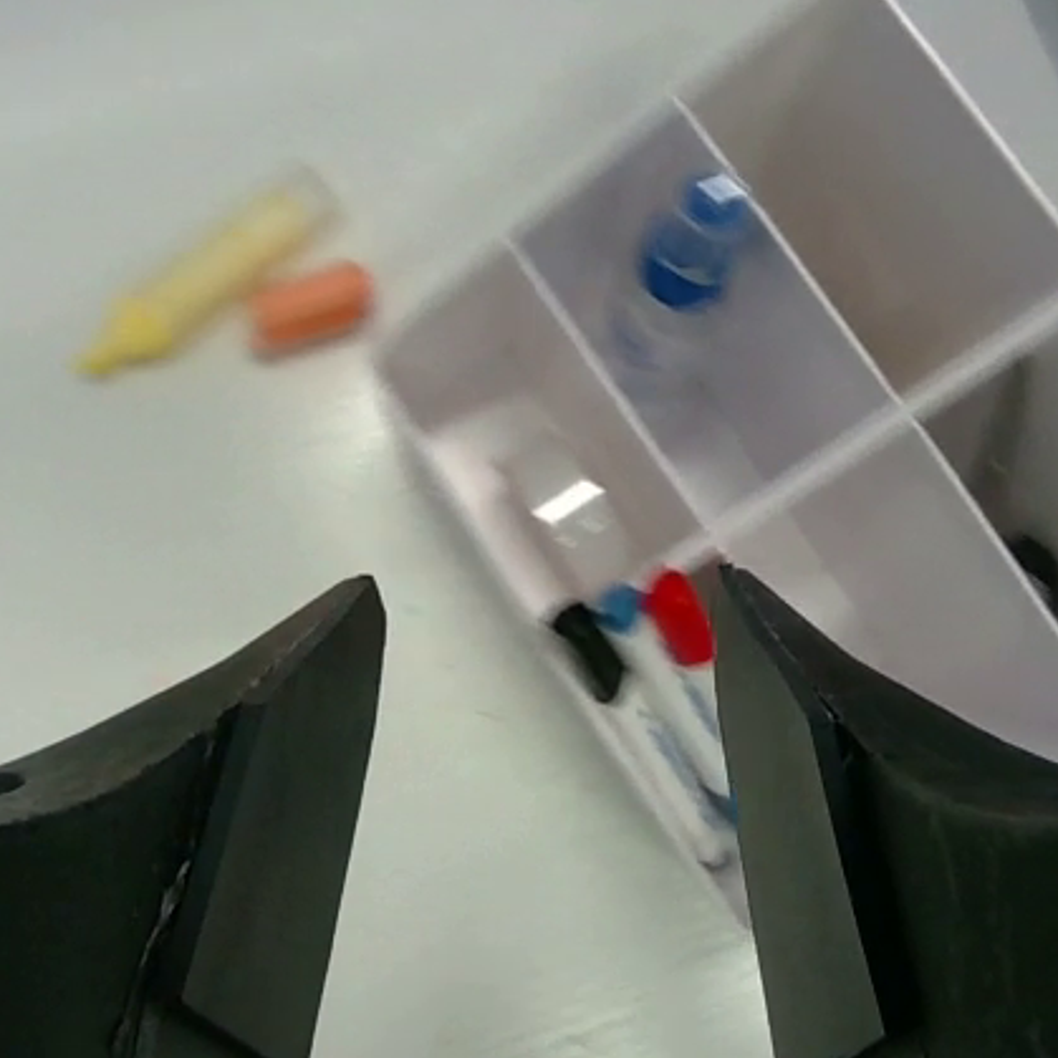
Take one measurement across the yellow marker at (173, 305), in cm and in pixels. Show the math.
Actual size: about 10.2 cm
Edges: (84, 371), (328, 192)
Size in pixels = sqrt((328 - 84)^2 + (371 - 192)^2) = 303 px
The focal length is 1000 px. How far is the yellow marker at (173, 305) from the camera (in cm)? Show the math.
Distance = focal length * actual size / size in pixels = 1000 * 10.2 / 303 = 33.7 cm
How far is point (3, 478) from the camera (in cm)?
32.3
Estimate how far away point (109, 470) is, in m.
0.327
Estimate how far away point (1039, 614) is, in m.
0.230
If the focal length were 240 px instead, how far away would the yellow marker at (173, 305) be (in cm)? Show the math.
Distance = focal length * actual size / size in pixels = 240 * 10.2 / 303 = 8.1 cm
